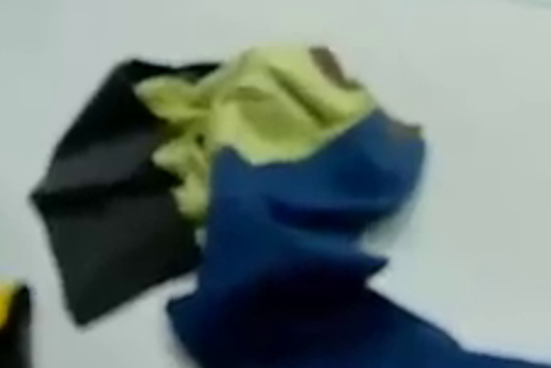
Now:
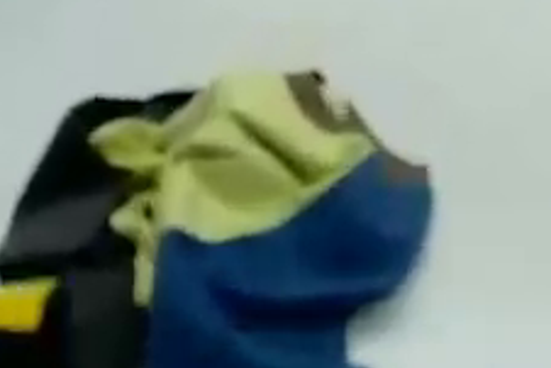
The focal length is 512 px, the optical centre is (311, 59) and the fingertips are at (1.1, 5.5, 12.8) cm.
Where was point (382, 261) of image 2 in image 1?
[385, 188]
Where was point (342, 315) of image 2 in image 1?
[355, 226]
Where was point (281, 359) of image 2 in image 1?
[313, 247]
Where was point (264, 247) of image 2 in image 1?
[294, 170]
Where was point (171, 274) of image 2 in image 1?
[224, 184]
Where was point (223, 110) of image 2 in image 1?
[259, 66]
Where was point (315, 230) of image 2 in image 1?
[333, 161]
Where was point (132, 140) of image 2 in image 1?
[170, 95]
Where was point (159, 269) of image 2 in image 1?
[213, 182]
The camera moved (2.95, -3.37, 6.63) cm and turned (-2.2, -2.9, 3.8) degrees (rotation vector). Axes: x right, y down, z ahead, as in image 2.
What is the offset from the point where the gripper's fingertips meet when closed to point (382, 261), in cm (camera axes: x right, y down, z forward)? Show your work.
In image 1: (385, 188)
Lens distortion: too large to triangulate
Depth ≈ 22.2 cm
Right of the camera ≈ 3.3 cm
Down from the camera ≈ 9.3 cm
From the fingertips = (right, down, depth) - fingertips = (3.3, 9.3, 22.2) - (1.1, 5.5, 12.8) = (2.2, 3.8, 9.4) cm
Would closing now pinch that exact spot? no
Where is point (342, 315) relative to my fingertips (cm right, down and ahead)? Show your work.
In image 1: (355, 226)
Lens distortion: too large to triangulate
Depth ≈ 20.9 cm
Right of the camera ≈ 1.4 cm
Down from the camera ≈ 11.5 cm
From the fingertips = (right, down, depth) - fingertips = (1.4, 11.5, 20.9) - (1.1, 5.5, 12.8) = (0.3, 6.0, 8.1) cm
Would closing now pinch that exact spot? no
